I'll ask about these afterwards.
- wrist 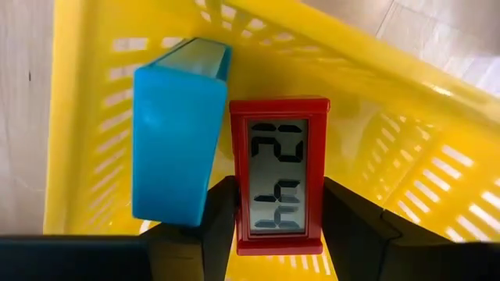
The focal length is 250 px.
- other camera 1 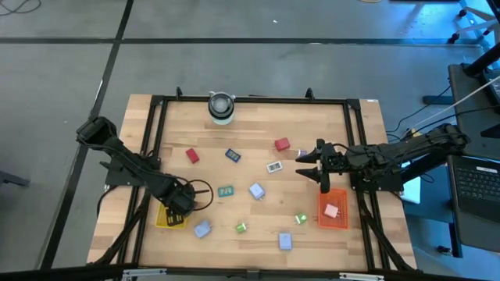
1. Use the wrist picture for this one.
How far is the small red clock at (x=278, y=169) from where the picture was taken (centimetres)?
It's roughly 9.3 centimetres from the lens.
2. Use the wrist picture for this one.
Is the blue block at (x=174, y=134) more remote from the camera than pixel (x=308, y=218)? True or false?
False.
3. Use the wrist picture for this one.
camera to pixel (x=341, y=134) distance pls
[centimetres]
The camera is 12.6 centimetres from pixel (x=341, y=134).
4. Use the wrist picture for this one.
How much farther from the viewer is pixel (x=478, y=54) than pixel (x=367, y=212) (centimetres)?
Something like 4.3 centimetres.
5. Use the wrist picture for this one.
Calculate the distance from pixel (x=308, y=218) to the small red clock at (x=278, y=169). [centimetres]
Approximately 2.4 centimetres.
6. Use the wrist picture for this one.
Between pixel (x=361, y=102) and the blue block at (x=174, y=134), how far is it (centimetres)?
They're about 9.6 centimetres apart.
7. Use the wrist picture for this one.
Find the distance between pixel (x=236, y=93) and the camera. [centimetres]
I'd estimate 11.3 centimetres.
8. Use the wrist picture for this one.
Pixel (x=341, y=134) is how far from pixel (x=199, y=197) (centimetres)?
Estimated: 8.8 centimetres.
